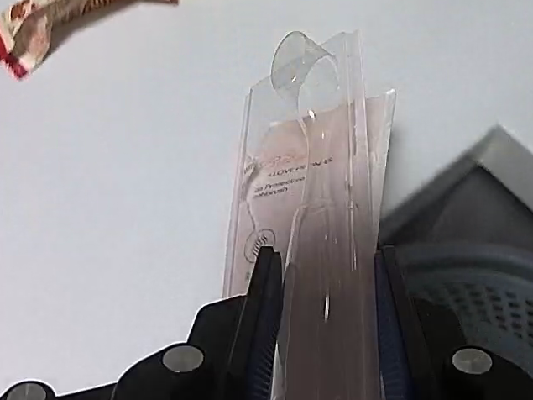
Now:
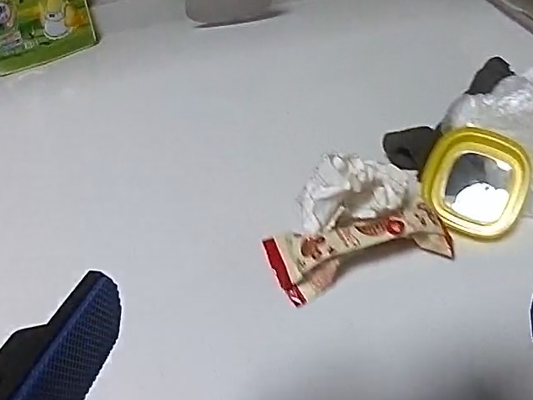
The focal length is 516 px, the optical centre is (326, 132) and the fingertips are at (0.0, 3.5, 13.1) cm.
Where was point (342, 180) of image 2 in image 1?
out of view
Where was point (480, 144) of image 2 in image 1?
out of view
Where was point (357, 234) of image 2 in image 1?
out of view
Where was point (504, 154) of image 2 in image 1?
out of view
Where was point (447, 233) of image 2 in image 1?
out of view
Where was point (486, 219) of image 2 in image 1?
out of view
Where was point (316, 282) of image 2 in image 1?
[35, 50]
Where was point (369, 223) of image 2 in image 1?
out of view
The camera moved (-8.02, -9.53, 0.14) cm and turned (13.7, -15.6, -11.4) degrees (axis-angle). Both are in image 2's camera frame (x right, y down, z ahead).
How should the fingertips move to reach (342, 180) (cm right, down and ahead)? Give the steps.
In image 1: out of view, so can't triangulate
Estimated depth ≈ 30.7 cm
Right of the camera = (x - centre x) · depth / focal length = (342 - 326) · 30.7 / 516 = 1.0 cm
Down from the camera = (y - centre y) · depth / focal length = (180 - 132) · 30.7 / 516 = 2.9 cm
From the fingertips = (right, down, depth) - fingertips = (1.0, 2.9, 30.7) - (0.0, 3.5, 13.1) = (1.0, -0.6, 17.6) cm
Is that point where the fingertips would close? no
